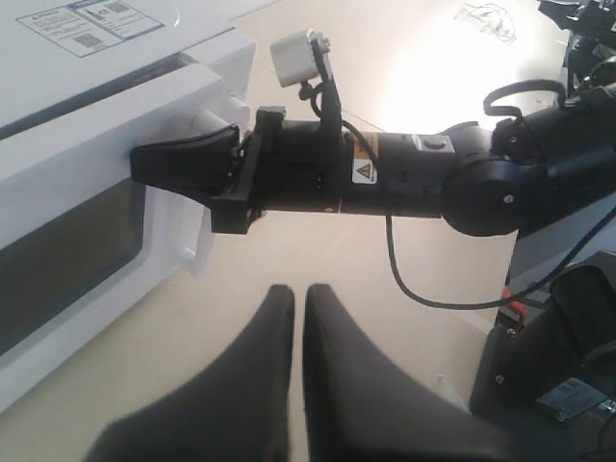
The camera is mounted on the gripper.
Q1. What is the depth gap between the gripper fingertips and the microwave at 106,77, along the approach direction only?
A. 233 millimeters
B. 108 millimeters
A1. A

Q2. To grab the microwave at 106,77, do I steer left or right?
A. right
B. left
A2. B

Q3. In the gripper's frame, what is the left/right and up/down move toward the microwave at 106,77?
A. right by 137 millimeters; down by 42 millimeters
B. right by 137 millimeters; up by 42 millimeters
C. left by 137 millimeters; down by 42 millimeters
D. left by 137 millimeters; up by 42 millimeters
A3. D

